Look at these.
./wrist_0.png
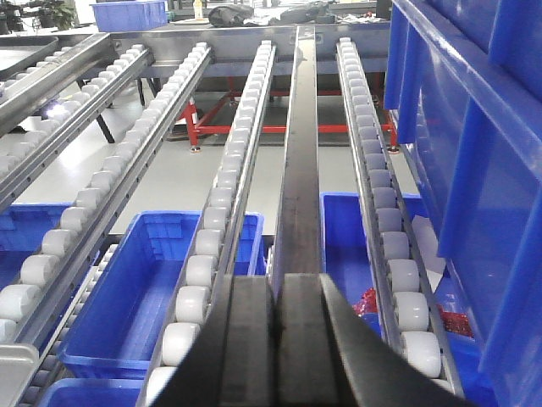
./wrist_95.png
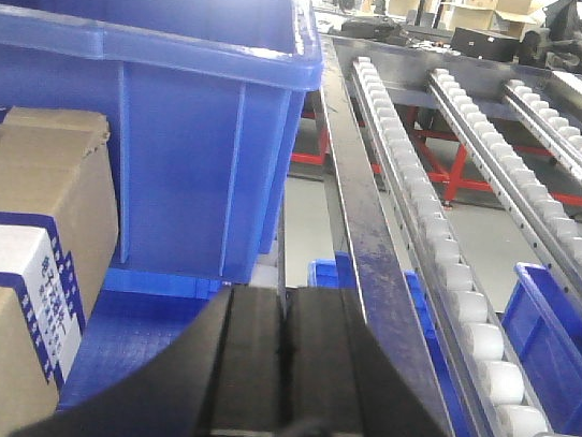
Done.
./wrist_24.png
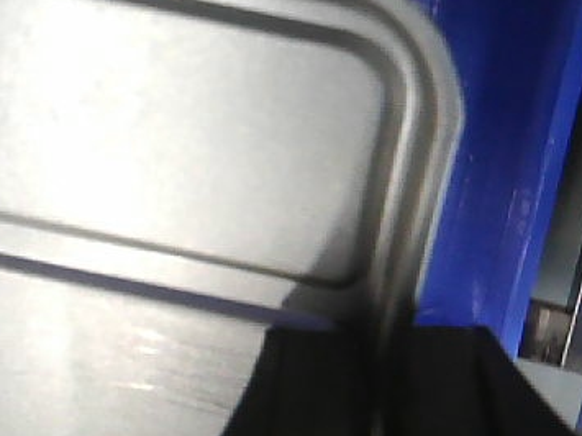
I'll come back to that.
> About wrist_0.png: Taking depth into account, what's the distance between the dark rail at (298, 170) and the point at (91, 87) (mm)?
527
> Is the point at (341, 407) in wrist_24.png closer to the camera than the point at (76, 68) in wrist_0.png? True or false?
true
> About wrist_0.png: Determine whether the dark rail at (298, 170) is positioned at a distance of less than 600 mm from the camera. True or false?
true
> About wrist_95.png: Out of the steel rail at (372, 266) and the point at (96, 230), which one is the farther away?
steel rail at (372, 266)
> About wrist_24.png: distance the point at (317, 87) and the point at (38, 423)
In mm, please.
76
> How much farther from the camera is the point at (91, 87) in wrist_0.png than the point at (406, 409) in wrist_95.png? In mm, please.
717
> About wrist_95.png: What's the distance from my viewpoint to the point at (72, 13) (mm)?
657
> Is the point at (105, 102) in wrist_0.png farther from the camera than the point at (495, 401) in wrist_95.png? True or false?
true
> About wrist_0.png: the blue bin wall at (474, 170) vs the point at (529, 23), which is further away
blue bin wall at (474, 170)
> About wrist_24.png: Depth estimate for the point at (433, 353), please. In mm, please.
103
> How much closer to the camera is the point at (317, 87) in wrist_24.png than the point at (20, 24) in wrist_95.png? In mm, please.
135
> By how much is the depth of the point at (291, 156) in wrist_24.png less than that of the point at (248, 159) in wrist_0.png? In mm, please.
451
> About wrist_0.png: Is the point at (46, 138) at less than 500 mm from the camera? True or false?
false
